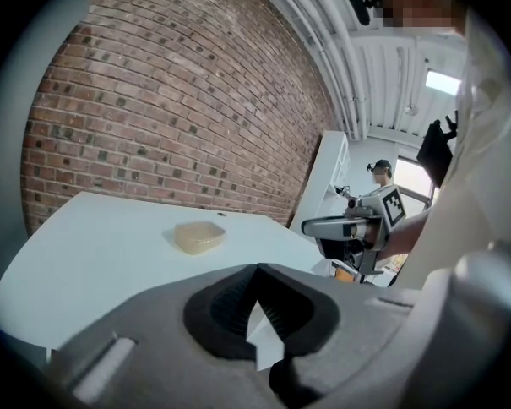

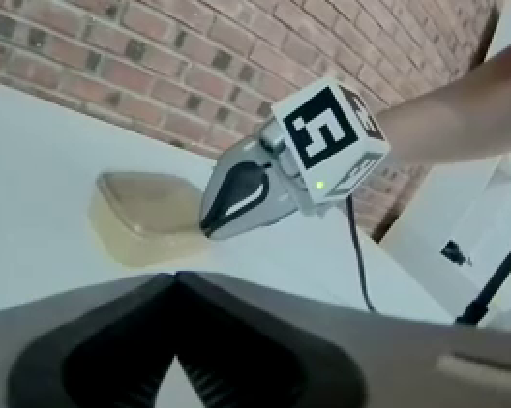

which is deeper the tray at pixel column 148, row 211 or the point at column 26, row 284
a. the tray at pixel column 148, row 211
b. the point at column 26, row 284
a.
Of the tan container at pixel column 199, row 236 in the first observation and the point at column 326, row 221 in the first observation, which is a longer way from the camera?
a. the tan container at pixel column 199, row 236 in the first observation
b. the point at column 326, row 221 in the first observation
a.
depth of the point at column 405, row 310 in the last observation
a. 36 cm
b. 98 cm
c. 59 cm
c.
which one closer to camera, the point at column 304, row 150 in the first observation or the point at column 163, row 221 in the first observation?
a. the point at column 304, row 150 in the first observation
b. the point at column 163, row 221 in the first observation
b.
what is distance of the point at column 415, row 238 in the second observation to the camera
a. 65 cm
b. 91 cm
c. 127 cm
c.
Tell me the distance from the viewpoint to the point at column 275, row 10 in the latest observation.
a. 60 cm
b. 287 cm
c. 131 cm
a.
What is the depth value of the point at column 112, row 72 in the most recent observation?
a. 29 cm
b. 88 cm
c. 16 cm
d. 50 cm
d.
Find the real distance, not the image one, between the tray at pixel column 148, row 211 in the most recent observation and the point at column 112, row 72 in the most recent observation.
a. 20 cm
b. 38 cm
b.
